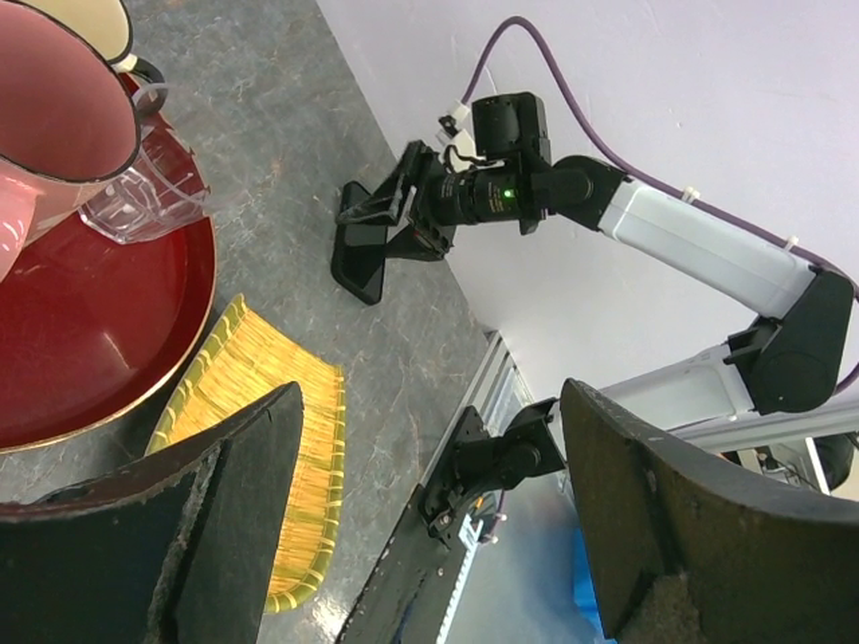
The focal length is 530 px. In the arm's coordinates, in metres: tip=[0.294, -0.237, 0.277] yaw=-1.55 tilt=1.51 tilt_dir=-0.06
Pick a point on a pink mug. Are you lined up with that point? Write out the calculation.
Pink mug: at (70, 128)
Spot straight below the gripper: (34, 521)
Gap right in the picture ≈ -0.085 m, after correcting for the viewing angle (in raw pixels, the point is right of the landing spot)
Gap up in the picture ≈ 0.166 m
Picture right, in the arm's axes = (cos(yaw), sin(yaw)) = (cos(-1.55), sin(-1.55)) = (0.021, -1.000)
Picture up, in the arm's axes = (-sin(yaw), cos(yaw)) = (1.000, 0.021)
Move = gap right × picture right + gap up × picture up = -0.085 × (0.021, -1.000) + 0.166 × (1.000, 0.021) = (0.164, 0.088) m
New position = tip + move = (0.294, -0.237) + (0.164, 0.088) = (0.458, -0.149) m
Length of the move = √(0.164² + 0.088²) = 0.186 m
Lined up (within 0.02 m)? 0.186 ≥ 0.02, so no
